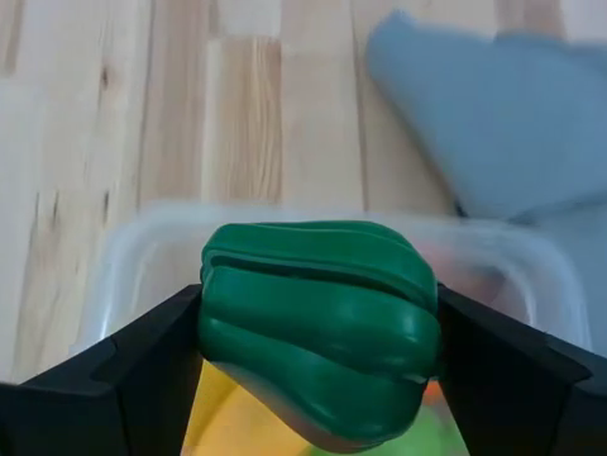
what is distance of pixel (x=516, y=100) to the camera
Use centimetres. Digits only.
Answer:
21.7
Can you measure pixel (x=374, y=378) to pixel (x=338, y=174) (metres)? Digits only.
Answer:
0.160
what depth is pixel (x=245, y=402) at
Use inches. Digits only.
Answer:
5.4
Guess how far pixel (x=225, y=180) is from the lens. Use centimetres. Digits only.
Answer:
22.0
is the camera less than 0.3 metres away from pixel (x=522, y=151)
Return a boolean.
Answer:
True
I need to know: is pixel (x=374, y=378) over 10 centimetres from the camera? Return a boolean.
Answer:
False
